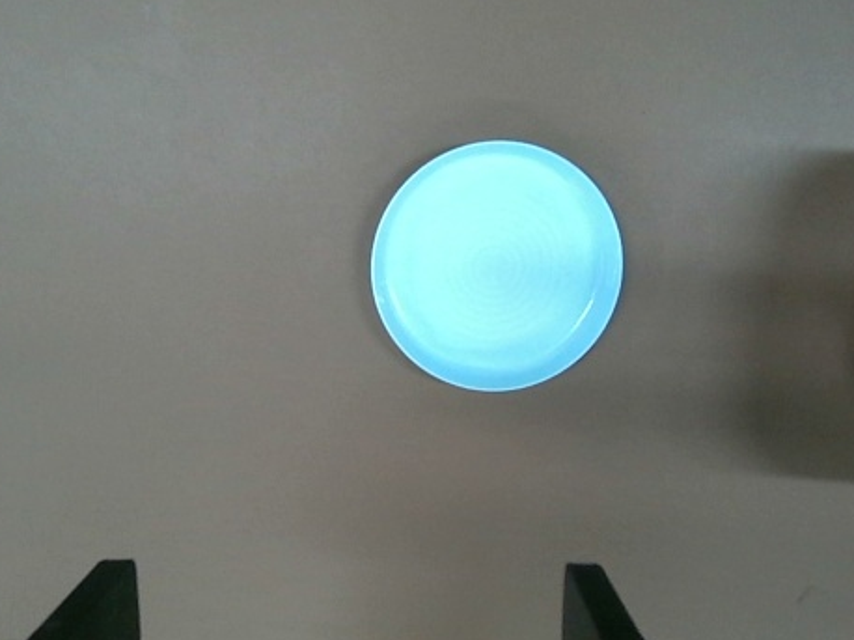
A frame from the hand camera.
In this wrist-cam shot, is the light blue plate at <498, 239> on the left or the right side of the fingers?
Right
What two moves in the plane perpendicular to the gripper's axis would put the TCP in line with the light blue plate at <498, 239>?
0.087 metres to the right and 0.097 metres up
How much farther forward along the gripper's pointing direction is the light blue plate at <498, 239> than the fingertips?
About 0.391 metres
